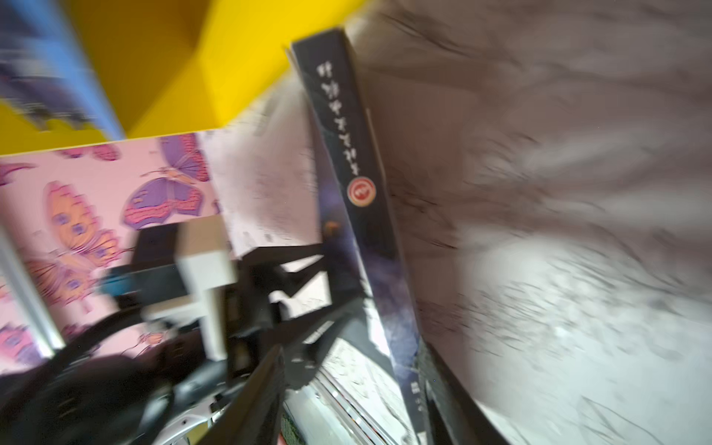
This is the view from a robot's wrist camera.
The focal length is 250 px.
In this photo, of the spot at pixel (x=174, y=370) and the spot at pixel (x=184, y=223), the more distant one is the spot at pixel (x=174, y=370).
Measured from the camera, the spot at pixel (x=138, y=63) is 32.2 centimeters away.
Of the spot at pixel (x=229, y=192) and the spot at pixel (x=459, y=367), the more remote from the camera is the spot at pixel (x=229, y=192).
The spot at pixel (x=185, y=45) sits 35.5 centimeters from the camera.
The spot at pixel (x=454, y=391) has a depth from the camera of 6.9 centimeters.
